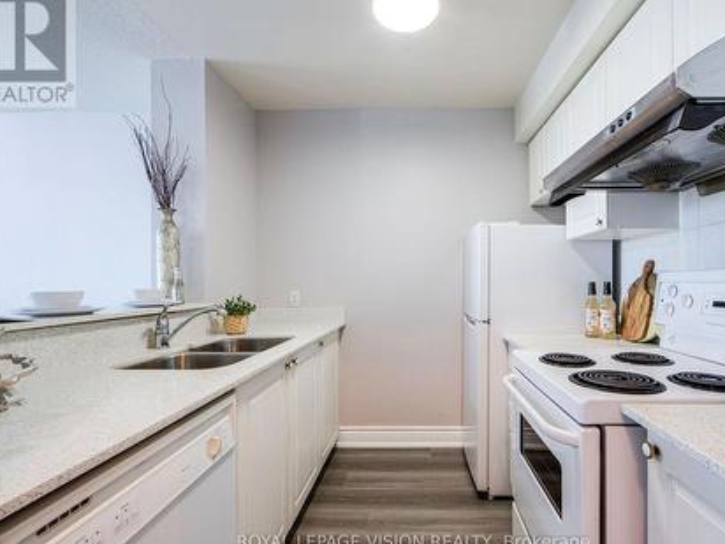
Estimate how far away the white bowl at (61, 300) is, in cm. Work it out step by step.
Edges: (30, 298), (84, 298)
Physical size ≈ 18.7 cm
Size in the image = 84 − 30 = 54 px
Focal length ≈ 410 px
Distance from the camera = focal length × physical size ÷ size in the image = 410 × 18.7 ÷ 54 = 142.0 cm
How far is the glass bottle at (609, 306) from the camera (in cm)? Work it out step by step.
Edges: (608, 281), (608, 338)
Physical size ≈ 27.7 cm
Size in the image = 338 − 281 = 57 px
Distance from the camera = focal length × physical size ÷ size in the image = 410 × 27.7 ÷ 57 = 199.2 cm
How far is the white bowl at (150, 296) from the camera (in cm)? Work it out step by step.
Edges: (133, 295), (164, 295)
Physical size ≈ 14.1 cm
Size in the image = 164 − 133 = 31 px
Distance from the camera = focal length × physical size ÷ size in the image = 410 × 14.1 ÷ 31 = 186.5 cm
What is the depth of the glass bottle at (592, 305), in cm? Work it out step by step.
Edges: (591, 281), (592, 337)
Physical size ≈ 27.8 cm
Size in the image = √((592 − 591)² + (337 − 281)²) = 56 px
Distance from the camera = focal length × physical size ÷ size in the image = 410 × 27.8 ÷ 56 = 203.5 cm
